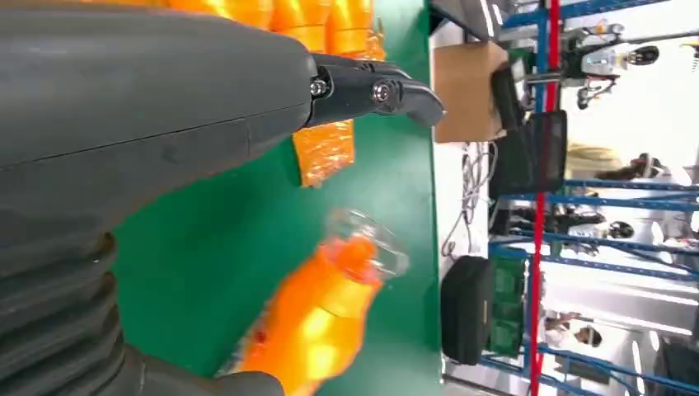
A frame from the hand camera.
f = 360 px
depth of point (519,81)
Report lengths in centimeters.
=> 81.0 centimeters.
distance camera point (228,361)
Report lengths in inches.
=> 15.1 inches.
